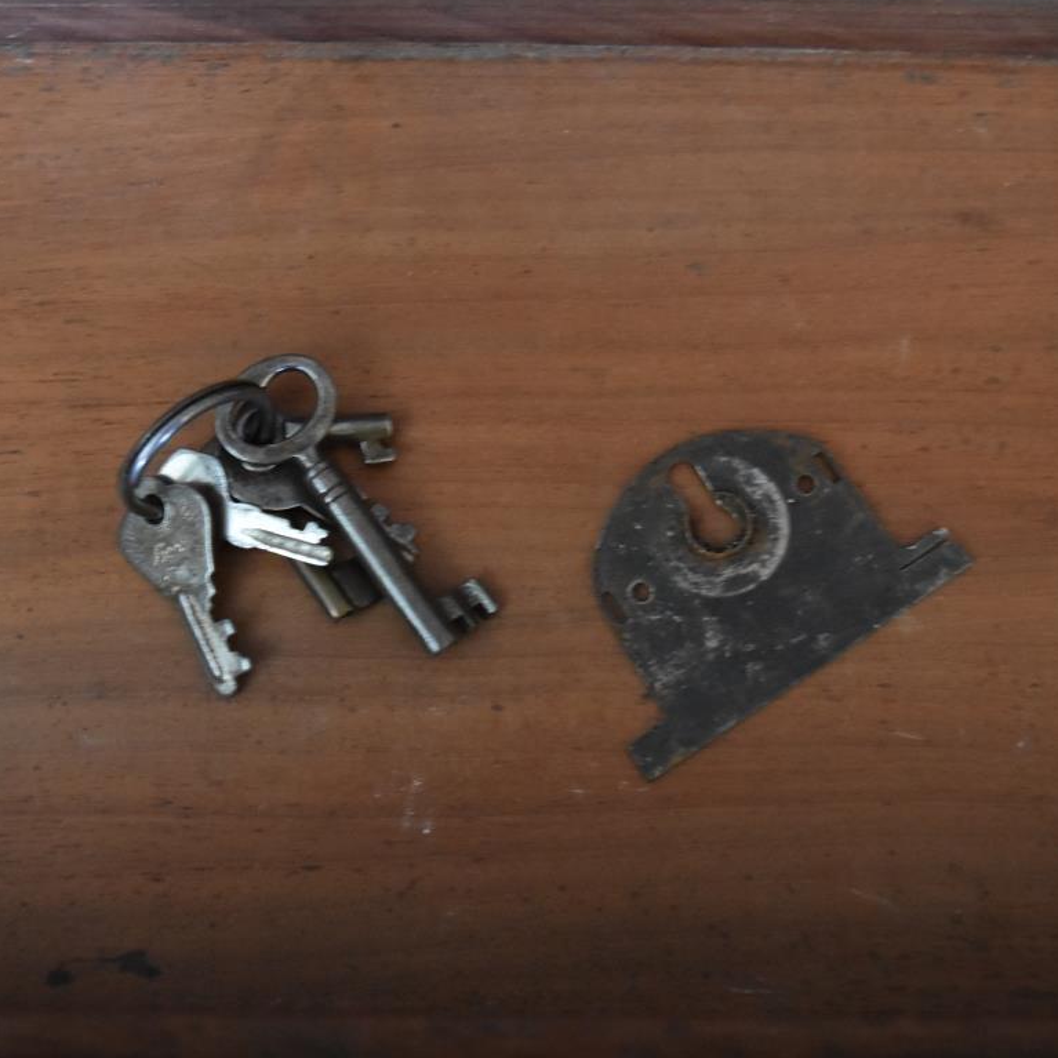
Question: How much does the metal key ring at (174, 428) measure along its longest side? Answer in a sentence.
Answer: Measured end to end, the metal key ring at (174, 428) is approximately 27 millimetres.

Question: Please work out how wide the bunch of keys at (276, 516) is. Answer in a sentence.
Answer: The real width of the bunch of keys at (276, 516) is roughly 62 millimetres.

Question: Say the depth of the metal key ring at (174, 428). Answer in a sentence.
Answer: In this image, the depth of the metal key ring at (174, 428) is roughly 324 millimetres.

Question: From the camera, how far is the tarnished metal plate at (749, 578)? Answer in a sentence.
Answer: Along the camera's viewing axis, the tarnished metal plate at (749, 578) is 335 millimetres out.

